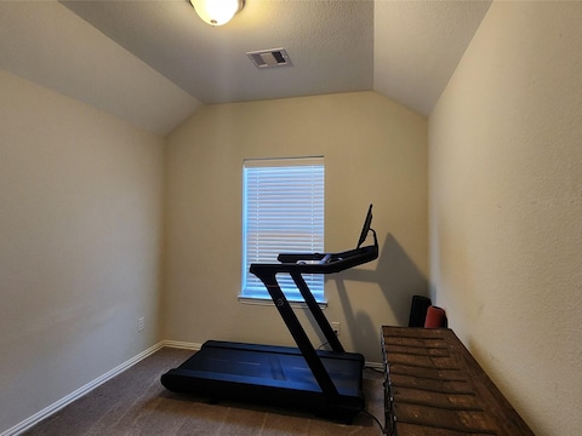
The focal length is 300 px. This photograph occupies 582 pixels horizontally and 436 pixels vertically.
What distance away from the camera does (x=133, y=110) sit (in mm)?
2701

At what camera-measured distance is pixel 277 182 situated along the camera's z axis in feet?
10.1

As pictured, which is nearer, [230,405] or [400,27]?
[400,27]

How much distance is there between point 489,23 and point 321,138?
1.75m

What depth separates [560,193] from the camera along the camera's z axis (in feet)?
2.59

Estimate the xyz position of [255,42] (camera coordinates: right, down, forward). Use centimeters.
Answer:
(-25, -121, 206)

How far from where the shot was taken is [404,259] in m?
2.73

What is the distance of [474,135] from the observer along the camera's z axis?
145cm

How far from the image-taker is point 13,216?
1.87 m

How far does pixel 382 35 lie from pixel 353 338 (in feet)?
8.13

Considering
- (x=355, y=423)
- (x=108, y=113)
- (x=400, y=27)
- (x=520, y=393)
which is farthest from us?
(x=108, y=113)

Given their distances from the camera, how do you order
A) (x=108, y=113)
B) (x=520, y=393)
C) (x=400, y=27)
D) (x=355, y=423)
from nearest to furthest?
(x=520, y=393)
(x=400, y=27)
(x=355, y=423)
(x=108, y=113)

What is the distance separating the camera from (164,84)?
8.60ft

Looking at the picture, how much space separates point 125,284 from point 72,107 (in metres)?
1.56

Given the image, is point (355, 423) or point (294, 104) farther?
point (294, 104)

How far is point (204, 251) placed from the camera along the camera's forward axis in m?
3.15

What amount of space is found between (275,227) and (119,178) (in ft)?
5.00

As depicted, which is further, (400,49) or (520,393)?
(400,49)

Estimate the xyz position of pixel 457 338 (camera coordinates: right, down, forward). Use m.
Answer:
(0.90, 0.65, 1.61)

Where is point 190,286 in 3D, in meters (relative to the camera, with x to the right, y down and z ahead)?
(-1.07, 0.73, 3.16)

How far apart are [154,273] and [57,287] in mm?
1013

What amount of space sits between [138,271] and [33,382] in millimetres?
1130

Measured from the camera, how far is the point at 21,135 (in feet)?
6.29
